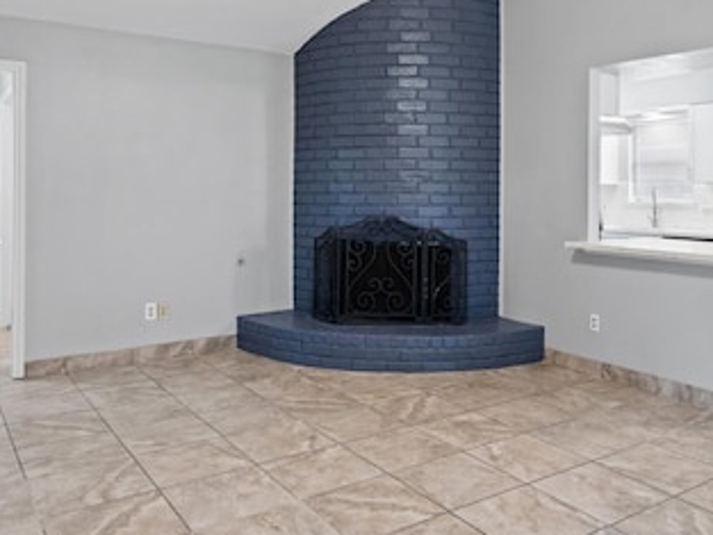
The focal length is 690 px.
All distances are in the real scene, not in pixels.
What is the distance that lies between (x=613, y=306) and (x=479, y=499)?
6.90 feet

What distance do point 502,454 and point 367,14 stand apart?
3379 mm

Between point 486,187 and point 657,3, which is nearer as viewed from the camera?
point 657,3

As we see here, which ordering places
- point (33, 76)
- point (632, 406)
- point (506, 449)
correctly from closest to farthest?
point (506, 449), point (632, 406), point (33, 76)

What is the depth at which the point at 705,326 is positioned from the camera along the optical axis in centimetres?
386

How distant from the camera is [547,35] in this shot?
15.7 feet

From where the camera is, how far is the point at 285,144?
18.7 feet

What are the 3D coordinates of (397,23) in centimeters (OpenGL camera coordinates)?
(32, 184, -504)

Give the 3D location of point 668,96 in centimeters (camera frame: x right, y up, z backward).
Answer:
(305, 166, -633)

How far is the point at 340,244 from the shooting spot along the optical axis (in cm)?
524

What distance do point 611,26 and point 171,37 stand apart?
10.3ft

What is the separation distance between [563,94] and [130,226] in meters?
3.24

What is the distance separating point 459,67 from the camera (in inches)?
200

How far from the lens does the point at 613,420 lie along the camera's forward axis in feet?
12.2

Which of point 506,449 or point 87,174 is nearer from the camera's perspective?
point 506,449

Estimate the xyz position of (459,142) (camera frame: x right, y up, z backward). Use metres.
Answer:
(0.79, 0.96, -5.15)

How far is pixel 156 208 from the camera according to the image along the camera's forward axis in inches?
205

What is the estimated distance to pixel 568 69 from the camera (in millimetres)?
4649

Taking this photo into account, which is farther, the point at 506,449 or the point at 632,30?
the point at 632,30

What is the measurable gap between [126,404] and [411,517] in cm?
218

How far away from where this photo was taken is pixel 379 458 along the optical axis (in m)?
3.29

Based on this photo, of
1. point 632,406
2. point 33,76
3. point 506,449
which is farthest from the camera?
point 33,76

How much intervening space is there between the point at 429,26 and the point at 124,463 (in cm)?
355
